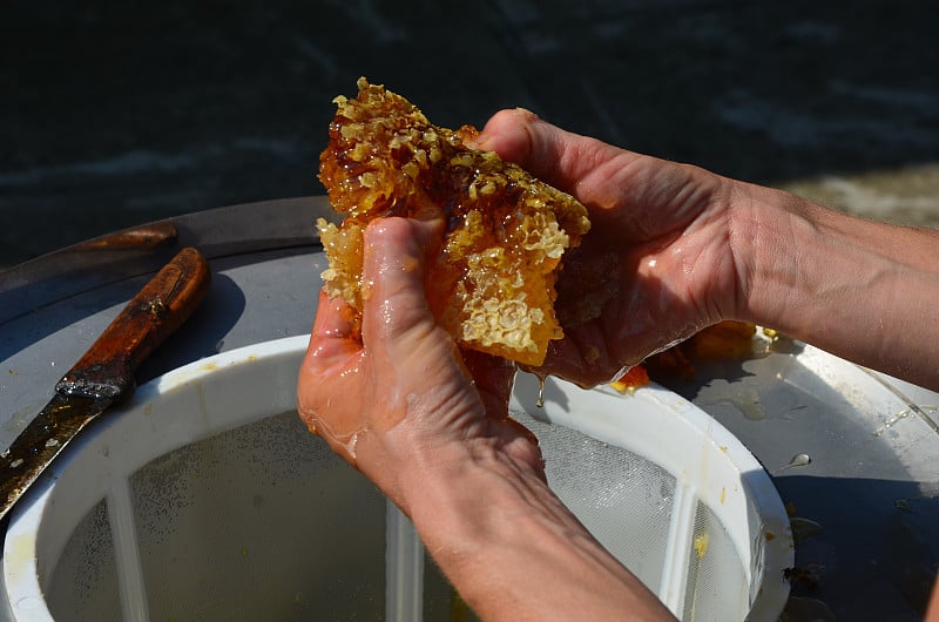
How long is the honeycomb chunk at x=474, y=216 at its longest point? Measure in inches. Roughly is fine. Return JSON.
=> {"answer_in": 6}
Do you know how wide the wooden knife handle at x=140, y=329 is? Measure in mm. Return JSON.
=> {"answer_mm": 28}
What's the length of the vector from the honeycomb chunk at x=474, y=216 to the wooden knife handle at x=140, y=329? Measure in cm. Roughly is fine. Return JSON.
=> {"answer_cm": 22}
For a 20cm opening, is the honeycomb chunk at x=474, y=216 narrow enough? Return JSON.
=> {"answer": true}
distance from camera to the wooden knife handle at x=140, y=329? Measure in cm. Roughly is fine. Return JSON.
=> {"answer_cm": 90}
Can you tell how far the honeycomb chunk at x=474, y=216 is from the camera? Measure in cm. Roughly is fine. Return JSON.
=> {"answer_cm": 78}
